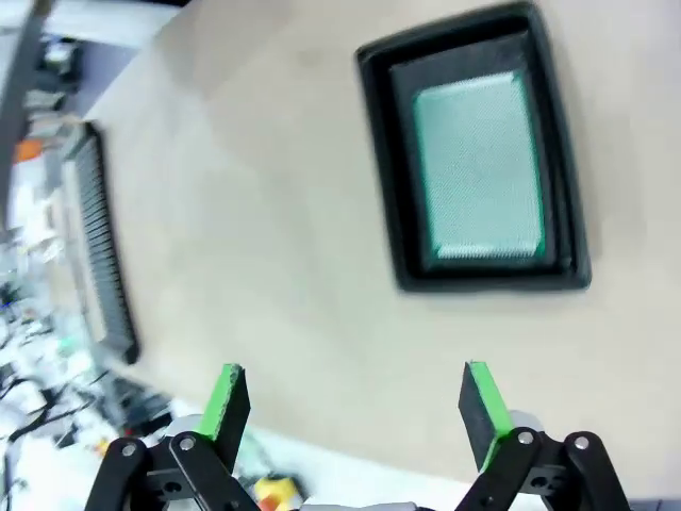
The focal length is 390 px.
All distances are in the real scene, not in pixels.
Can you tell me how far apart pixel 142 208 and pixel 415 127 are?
1.552 feet

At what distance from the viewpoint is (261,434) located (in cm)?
74.6

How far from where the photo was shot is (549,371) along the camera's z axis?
247mm

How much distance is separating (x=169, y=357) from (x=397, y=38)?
0.589m

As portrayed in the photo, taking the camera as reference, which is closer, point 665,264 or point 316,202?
point 665,264

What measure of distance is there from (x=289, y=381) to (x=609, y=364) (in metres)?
0.326

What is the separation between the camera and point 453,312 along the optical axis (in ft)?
0.942

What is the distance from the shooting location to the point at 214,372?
51.9cm

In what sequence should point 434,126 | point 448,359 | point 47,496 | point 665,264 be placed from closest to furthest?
point 665,264 → point 434,126 → point 448,359 → point 47,496

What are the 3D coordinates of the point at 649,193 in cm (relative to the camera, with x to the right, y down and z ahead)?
(19.5, -4.5, 18.5)

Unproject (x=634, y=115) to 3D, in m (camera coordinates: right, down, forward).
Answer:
(0.186, -0.094, 0.180)

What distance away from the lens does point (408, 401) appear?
0.330m

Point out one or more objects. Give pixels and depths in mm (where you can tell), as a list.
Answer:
- PCB (479, 171): 242 mm
- tray (378, 171)

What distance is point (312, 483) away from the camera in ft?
2.255

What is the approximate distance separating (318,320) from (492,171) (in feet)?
0.716

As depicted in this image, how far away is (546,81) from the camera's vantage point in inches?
7.54

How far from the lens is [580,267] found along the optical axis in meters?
0.199

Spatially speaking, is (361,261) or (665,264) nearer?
(665,264)
